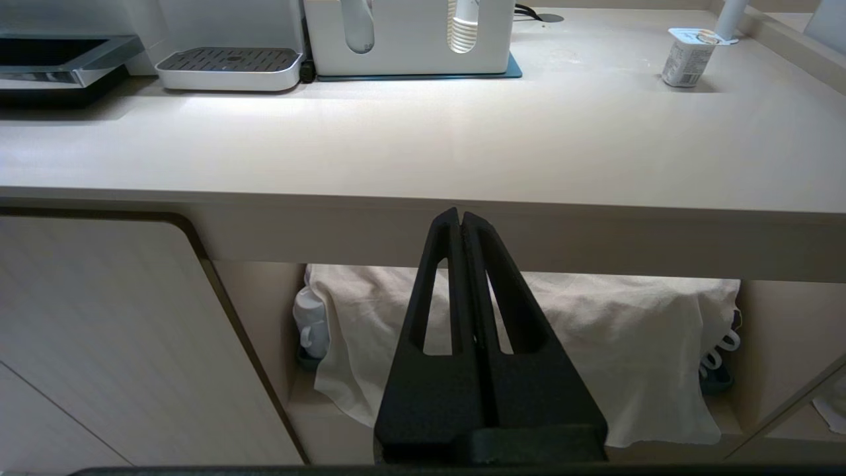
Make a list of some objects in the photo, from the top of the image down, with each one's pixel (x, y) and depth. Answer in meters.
1. white plastic holder: [410, 36], 0.579 m
2. white yogurt cup: [692, 49], 0.558 m
3. white drip tray: [203, 68], 0.572 m
4. white mug: [309, 311], 0.717 m
5. white mug: [731, 342], 0.736 m
6. beige cloth: [638, 344], 0.702 m
7. white mug: [712, 360], 0.752 m

